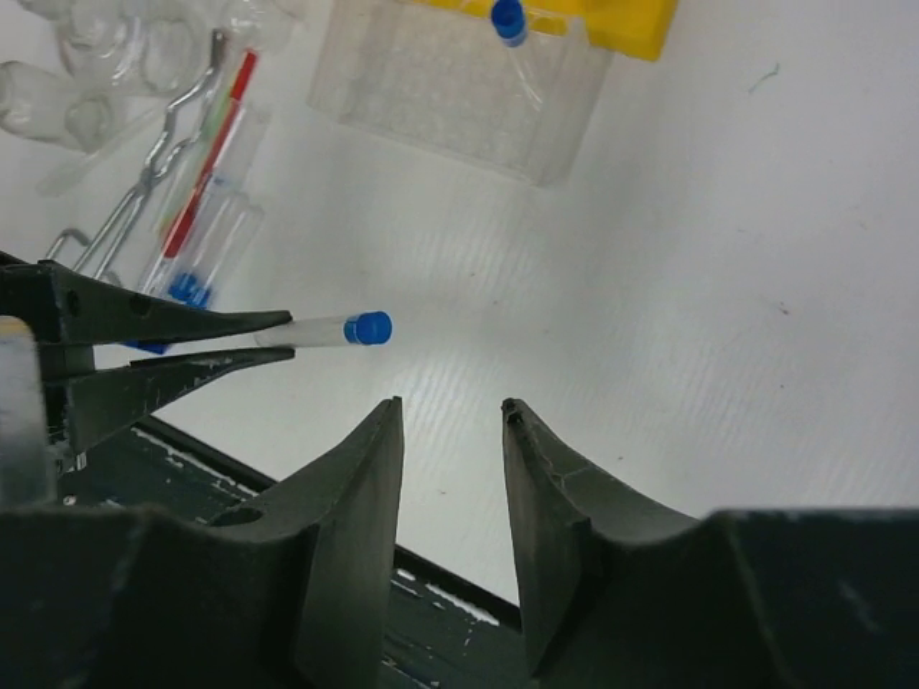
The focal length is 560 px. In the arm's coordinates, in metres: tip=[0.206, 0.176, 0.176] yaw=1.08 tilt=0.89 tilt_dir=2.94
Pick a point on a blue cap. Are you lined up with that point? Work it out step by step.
Blue cap: at (368, 329)
Going straight down, the gripper lands at: (556, 362)
Offset right in the picture ≈ -0.054 m
Offset up in the picture ≈ 0.020 m
Picture right, in the arm's axes = (cos(yaw), sin(yaw)) = (cos(1.08), sin(1.08)) = (0.471, 0.882)
Picture up, in the arm's axes = (-sin(yaw), cos(yaw)) = (-0.882, 0.471)
Move = offset right × picture right + offset up × picture up = -0.054 × (0.471, 0.882) + 0.020 × (-0.882, 0.471) = (-0.043, -0.038) m
Goal = tip + move = (0.206, 0.176) + (-0.043, -0.038) = (0.163, 0.138) m
Length of the move = √((-0.043)² + (-0.038)²) = 0.057 m
Lined up (within 0.02 m)? 0.057 ≥ 0.02, so no
